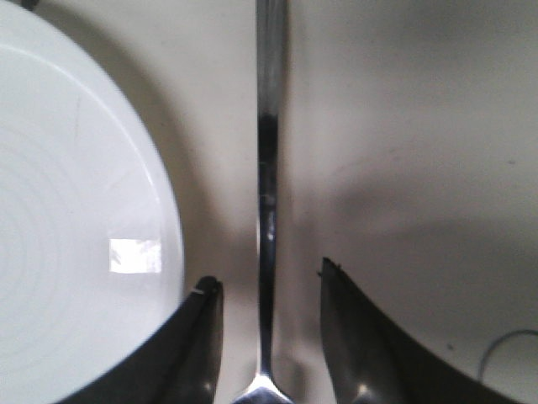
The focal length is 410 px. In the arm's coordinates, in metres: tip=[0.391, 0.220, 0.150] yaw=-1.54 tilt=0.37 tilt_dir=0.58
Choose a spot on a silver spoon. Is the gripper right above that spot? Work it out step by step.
Silver spoon: at (262, 391)
Going straight down, the gripper lands at: (292, 279)
Gap right in the picture ≈ -0.010 m
Gap up in the picture ≈ -0.037 m
Picture right, in the arm's axes = (cos(yaw), sin(yaw)) = (cos(-1.54), sin(-1.54)) = (0.031, -1.000)
Picture up, in the arm's axes = (-sin(yaw), cos(yaw)) = (1.000, 0.031)
Move = gap right × picture right + gap up × picture up = -0.010 × (0.031, -1.000) + (-0.037) × (1.000, 0.031) = (-0.037, 0.009) m
Target = tip + move = (0.391, 0.220) + (-0.037, 0.009) = (0.354, 0.229) m
Length of the move = √((-0.037)² + 0.009²) = 0.038 m
Lined up (within 0.02 m)? 0.038 ≥ 0.02, so no
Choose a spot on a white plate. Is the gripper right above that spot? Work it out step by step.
White plate: at (92, 252)
Going straight down, the gripper lands at: (292, 279)
Gap right in the picture ≈ -0.070 m
Gap up in the picture ≈ 0.010 m
Picture right, in the arm's axes = (cos(yaw), sin(yaw)) = (cos(-1.54), sin(-1.54)) = (0.031, -1.000)
Picture up, in the arm's axes = (-sin(yaw), cos(yaw)) = (1.000, 0.031)
Move = gap right × picture right + gap up × picture up = -0.070 × (0.031, -1.000) + 0.010 × (1.000, 0.031) = (0.008, 0.070) m
Target = tip + move = (0.391, 0.220) + (0.008, 0.070) = (0.399, 0.290) m
Length of the move = √(0.008² + 0.070²) = 0.070 m
Lined up (within 0.02 m)? 0.070 ≥ 0.02, so no
